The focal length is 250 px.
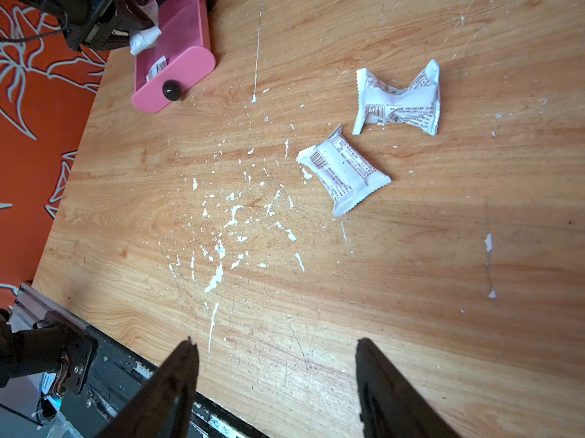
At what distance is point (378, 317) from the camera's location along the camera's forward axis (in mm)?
207

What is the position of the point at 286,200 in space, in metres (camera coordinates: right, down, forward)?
(-0.007, -0.019, 0.270)

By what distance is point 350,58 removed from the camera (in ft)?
0.898

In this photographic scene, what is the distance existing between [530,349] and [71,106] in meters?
0.963

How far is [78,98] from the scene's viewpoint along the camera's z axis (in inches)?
25.23

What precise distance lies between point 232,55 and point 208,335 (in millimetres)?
375

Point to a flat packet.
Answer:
(343, 174)

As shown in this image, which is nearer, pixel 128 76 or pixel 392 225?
pixel 392 225

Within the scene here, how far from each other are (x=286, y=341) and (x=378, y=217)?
13.7 cm

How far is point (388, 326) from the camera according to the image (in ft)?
0.663

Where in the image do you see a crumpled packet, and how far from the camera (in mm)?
(399, 99), 211 mm

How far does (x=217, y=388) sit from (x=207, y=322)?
63 mm

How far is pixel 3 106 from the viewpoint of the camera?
51.5cm

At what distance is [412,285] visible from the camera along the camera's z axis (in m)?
0.202

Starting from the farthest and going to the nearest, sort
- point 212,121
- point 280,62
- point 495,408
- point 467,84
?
point 212,121, point 280,62, point 467,84, point 495,408

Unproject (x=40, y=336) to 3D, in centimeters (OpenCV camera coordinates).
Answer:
(-39.7, 17.3, 35.9)

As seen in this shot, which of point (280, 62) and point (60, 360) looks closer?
point (280, 62)

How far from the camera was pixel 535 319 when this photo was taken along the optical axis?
0.555 ft

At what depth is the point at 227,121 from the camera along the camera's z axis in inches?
13.39
